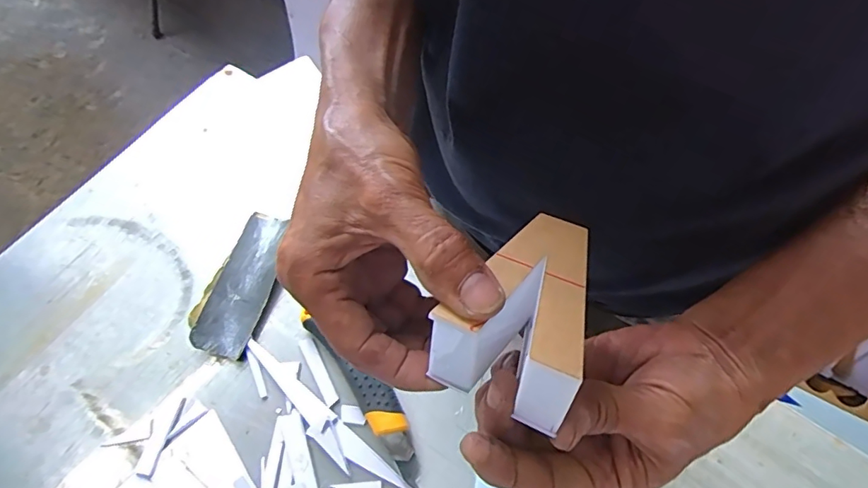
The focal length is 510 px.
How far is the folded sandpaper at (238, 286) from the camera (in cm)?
47.0
